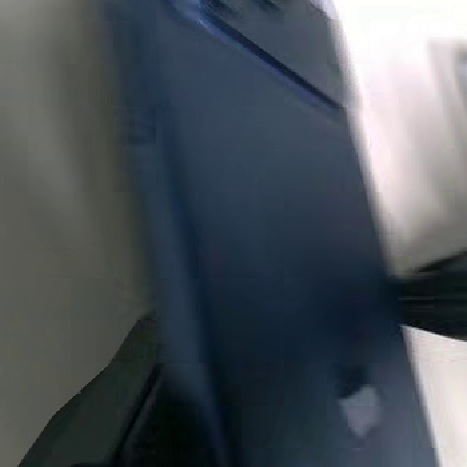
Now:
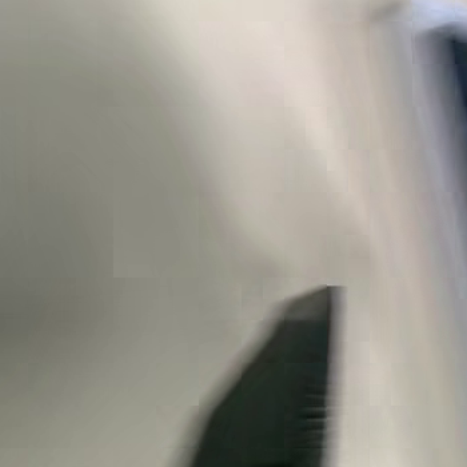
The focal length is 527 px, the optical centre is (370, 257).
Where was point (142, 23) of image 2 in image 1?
out of view
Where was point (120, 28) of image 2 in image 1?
out of view
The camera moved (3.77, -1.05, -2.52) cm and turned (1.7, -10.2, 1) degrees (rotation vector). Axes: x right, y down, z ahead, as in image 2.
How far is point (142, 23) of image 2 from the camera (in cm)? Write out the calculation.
Same point in image 1: out of view, so can't triangulate
Depth by eye ≈ 13.6 cm
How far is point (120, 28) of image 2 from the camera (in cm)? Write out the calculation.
Same point in image 1: out of view, so can't triangulate
Depth by eye ≈ 13.2 cm
